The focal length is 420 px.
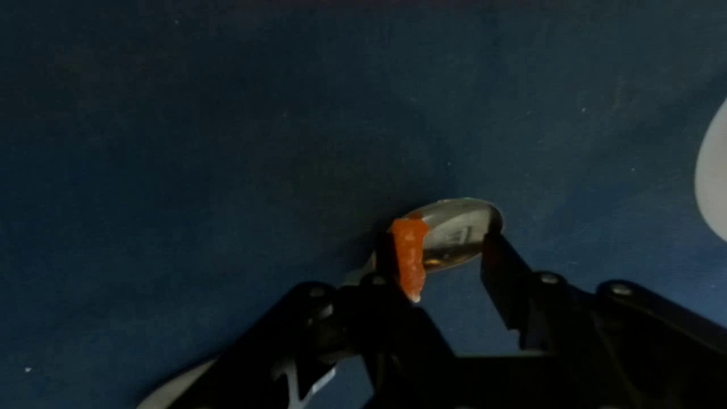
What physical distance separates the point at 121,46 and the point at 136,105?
17 millimetres

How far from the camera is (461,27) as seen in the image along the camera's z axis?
5.79 inches

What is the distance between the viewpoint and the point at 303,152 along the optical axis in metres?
0.151

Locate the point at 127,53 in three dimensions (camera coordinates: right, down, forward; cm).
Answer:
(-7.2, -4.6, 12.5)

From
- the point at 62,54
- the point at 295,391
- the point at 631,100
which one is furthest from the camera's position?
the point at 631,100

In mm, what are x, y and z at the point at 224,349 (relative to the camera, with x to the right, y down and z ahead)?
(-60, 60, 176)

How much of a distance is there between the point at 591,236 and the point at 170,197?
188 millimetres

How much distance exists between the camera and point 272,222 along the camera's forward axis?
0.159 metres

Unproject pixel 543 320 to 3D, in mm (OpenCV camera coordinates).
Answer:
(43, 28, 102)

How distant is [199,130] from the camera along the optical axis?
0.139 meters

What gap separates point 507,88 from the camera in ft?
0.528

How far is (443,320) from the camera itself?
202 millimetres

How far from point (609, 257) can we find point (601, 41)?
0.353ft

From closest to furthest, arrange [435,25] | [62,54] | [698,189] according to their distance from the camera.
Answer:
[62,54]
[435,25]
[698,189]

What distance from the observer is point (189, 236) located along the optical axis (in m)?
0.153

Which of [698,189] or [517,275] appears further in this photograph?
[698,189]

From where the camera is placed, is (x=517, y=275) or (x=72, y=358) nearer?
(x=517, y=275)

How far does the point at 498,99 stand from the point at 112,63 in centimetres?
13.3

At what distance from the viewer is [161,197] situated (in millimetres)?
145

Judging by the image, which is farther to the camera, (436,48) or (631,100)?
(631,100)

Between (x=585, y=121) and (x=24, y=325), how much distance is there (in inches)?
9.13

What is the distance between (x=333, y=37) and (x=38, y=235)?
119 mm

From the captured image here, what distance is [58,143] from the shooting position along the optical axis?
130 millimetres
